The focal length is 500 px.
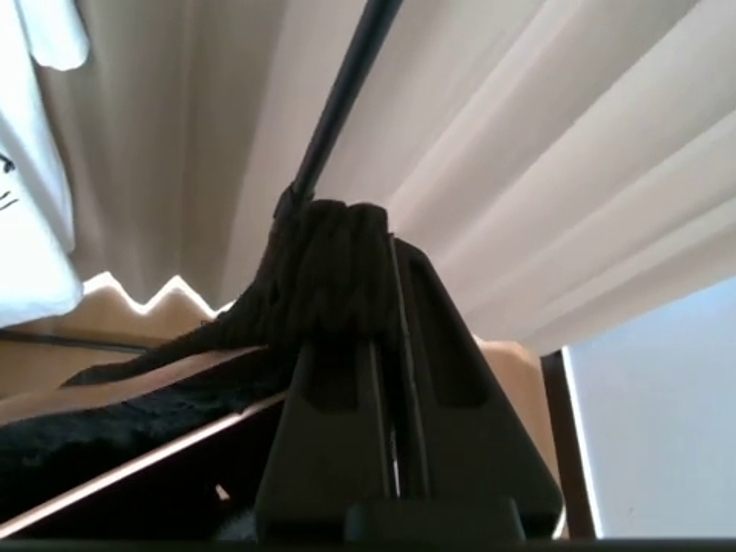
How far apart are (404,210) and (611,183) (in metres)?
0.330

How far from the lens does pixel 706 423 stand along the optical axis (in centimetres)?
108.5

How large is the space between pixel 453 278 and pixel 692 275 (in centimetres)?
49.9

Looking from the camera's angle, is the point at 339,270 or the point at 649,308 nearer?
the point at 339,270

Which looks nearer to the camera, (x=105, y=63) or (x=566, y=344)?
(x=105, y=63)

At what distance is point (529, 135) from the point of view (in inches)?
27.95

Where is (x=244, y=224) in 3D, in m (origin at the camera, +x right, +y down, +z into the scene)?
(-0.222, -0.092, 0.887)

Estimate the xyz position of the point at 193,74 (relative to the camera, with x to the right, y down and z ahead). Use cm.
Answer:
(-23.1, -26.7, 64.9)

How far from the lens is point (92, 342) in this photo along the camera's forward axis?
1.119 meters

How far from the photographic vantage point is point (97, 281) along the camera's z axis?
1.172 meters

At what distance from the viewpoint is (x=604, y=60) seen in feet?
1.937

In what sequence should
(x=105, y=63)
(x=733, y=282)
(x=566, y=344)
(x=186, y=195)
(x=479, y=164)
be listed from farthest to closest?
(x=566, y=344)
(x=733, y=282)
(x=186, y=195)
(x=479, y=164)
(x=105, y=63)

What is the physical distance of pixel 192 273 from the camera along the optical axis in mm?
1155

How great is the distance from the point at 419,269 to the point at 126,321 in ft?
4.006

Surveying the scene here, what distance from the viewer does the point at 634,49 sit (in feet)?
1.882

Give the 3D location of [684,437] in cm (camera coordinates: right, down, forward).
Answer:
(68.9, 35.3, 112.6)

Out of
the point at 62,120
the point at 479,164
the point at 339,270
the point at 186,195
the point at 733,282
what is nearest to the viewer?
the point at 339,270

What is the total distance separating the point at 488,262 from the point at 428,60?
54.7cm

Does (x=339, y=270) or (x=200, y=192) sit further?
(x=200, y=192)

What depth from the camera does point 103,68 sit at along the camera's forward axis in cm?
55.2

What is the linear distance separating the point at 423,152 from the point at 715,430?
0.879 m

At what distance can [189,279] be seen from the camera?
1.201 meters

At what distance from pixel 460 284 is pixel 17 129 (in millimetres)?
877
